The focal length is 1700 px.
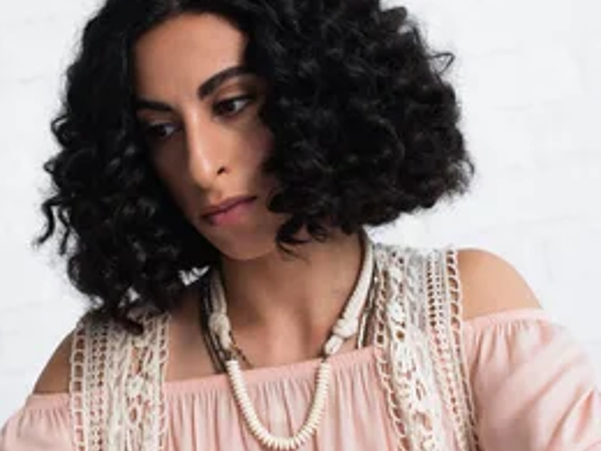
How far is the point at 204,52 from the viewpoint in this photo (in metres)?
1.69

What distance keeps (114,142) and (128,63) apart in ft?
0.27

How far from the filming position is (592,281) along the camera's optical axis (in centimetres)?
249

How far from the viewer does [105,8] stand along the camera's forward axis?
5.87 feet

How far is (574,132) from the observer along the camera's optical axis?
2521 mm

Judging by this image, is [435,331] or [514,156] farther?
[514,156]

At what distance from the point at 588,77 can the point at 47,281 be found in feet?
2.83

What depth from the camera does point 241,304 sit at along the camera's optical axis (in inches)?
71.6

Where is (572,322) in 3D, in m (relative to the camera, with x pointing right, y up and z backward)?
(0.39, -0.14, -2.48)

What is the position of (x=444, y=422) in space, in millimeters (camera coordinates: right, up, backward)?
(143, -195, -1703)

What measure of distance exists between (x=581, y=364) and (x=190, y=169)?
42cm

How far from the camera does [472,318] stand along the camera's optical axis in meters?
1.73

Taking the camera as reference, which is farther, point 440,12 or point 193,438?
point 440,12

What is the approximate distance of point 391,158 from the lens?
1.76m

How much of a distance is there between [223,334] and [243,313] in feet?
0.11

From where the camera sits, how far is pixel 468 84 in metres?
2.56

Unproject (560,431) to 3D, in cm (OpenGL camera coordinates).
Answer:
(24, -19, -157)

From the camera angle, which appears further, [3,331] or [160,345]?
[3,331]

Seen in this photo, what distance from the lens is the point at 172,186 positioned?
5.79 feet

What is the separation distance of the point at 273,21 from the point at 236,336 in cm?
34

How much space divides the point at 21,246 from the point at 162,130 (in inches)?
37.1
